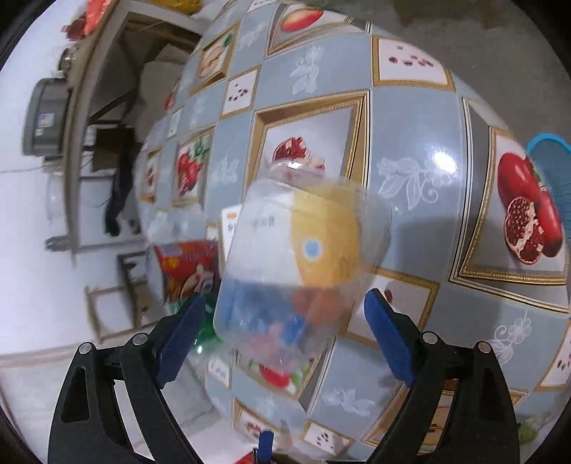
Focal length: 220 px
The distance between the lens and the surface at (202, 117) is 29 centimetres.
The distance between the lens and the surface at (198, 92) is 30 centimetres.
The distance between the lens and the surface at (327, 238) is 14 centimetres.
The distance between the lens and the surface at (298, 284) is 16 centimetres.
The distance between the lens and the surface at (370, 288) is 16 centimetres.
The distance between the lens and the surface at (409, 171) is 13 centimetres.
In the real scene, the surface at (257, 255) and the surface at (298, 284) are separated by 4 centimetres, point to point.
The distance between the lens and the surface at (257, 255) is 18 centimetres.
